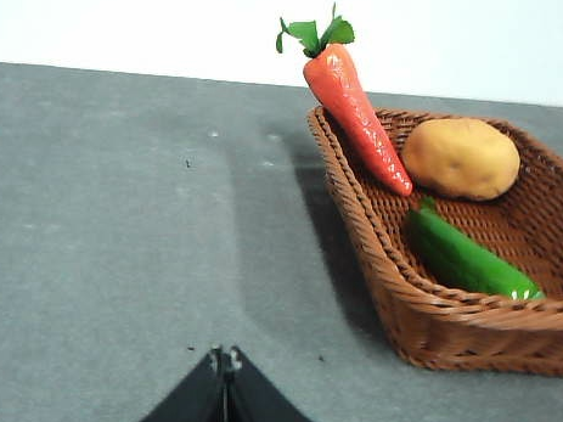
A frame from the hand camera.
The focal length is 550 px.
- how far is the red-orange carrot seen at (x=356, y=113) away from the gripper tips
- Measured at the fingertips, my distance to the red-orange carrot seen at (x=356, y=113) is 37.1 centimetres.
- Determine the axial distance between the fingertips and the round orange-yellow fruit seen at (x=459, y=157).
- Along the tool axis, the round orange-yellow fruit seen at (x=459, y=157) sits beyond the tool tip by 32.5 centimetres.
- How far is the fingertip position from the brown wicker basket seen at (x=459, y=319)?
- Distance from the fingertips to the brown wicker basket seen at (x=459, y=319): 16.0 centimetres.
- so is the round orange-yellow fruit seen at (x=459, y=157) left of the tool tip or what
(yes/no)
- No
- Figure out whether the dark-green pepper seen at (x=466, y=258) lies left or right of the hand.
- Aligning the TCP with the dark-green pepper seen at (x=466, y=258) requires a shift to the right.
- Forward distance along the tool axis, fingertips to the dark-green pepper seen at (x=466, y=258)?
- The approach depth from the fingertips to the dark-green pepper seen at (x=466, y=258) is about 19.9 centimetres.
